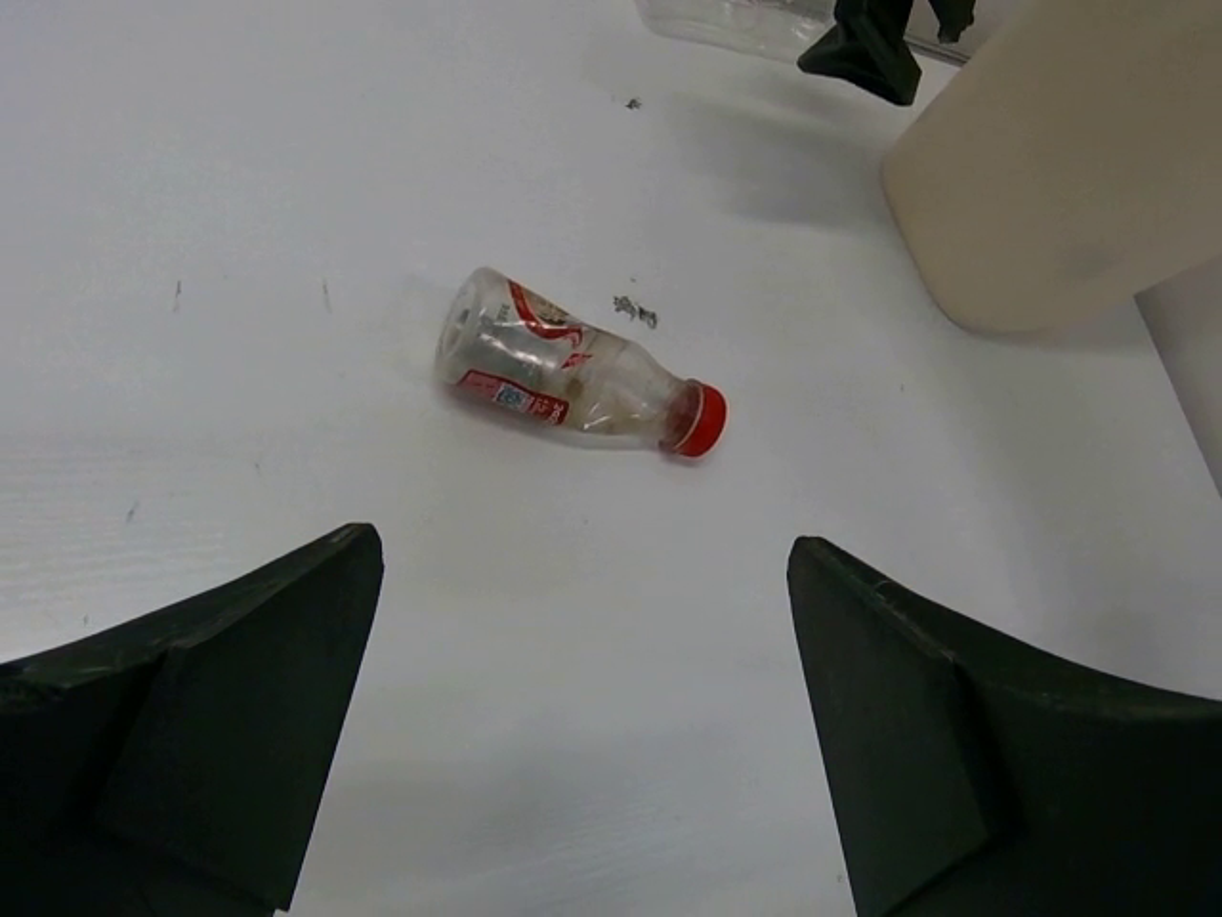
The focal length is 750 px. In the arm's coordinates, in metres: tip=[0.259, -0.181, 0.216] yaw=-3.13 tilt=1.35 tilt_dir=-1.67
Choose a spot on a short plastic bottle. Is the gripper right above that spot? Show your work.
Short plastic bottle: at (516, 352)
Spot straight below the gripper: (386, 686)
Offset right in the picture: about 0.029 m
Offset up in the picture: about 0.141 m
Picture right, in the arm's axes = (cos(yaw), sin(yaw)) = (cos(-3.13), sin(-3.13)) = (-1.000, -0.012)
Picture up, in the arm's axes = (-sin(yaw), cos(yaw)) = (0.012, -1.000)
Move = offset right * picture right + offset up * picture up = 0.029 * (-1.000, -0.012) + 0.141 * (0.012, -1.000) = (-0.027, -0.141) m
Goal = tip + move = (0.259, -0.181) + (-0.027, -0.141) = (0.232, -0.322) m
Length of the move = sqrt((-0.027)^2 + (-0.141)^2) = 0.144 m
Lined up (within 0.02 m)? 0.144 >= 0.02, so no
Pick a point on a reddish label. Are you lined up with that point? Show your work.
Reddish label: at (489, 386)
Spot straight below the gripper: (386, 686)
Offset right in the picture: about 0.023 m
Offset up in the picture: about 0.131 m
Picture right, in the arm's axes = (cos(yaw), sin(yaw)) = (cos(-3.13), sin(-3.13)) = (-1.000, -0.012)
Picture up, in the arm's axes = (-sin(yaw), cos(yaw)) = (0.012, -1.000)
Move = offset right * picture right + offset up * picture up = 0.023 * (-1.000, -0.012) + 0.131 * (0.012, -1.000) = (-0.021, -0.131) m
Goal = tip + move = (0.259, -0.181) + (-0.021, -0.131) = (0.238, -0.312) m
Length of the move = sqrt((-0.021)^2 + (-0.131)^2) = 0.133 m
Lined up (within 0.02 m)? 0.133 >= 0.02, so no
